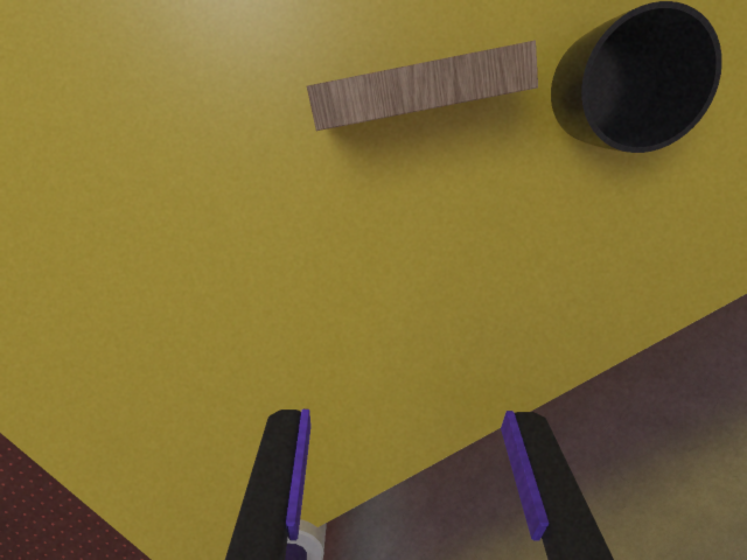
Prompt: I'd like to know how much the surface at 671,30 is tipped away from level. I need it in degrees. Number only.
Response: 87

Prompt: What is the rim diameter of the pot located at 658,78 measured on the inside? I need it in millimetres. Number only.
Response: 107

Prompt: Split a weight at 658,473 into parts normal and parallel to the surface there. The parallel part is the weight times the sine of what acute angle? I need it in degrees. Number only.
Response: 90

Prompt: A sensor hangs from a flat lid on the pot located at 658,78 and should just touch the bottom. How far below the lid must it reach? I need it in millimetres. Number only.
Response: 75

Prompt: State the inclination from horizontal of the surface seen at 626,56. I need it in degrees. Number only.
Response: 0

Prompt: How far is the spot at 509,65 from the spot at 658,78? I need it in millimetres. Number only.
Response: 202

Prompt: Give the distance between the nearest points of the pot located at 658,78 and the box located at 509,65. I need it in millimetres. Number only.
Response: 46

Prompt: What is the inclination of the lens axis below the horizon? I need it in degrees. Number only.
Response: 70

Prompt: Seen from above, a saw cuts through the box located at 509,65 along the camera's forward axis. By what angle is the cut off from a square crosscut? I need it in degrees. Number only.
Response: 10

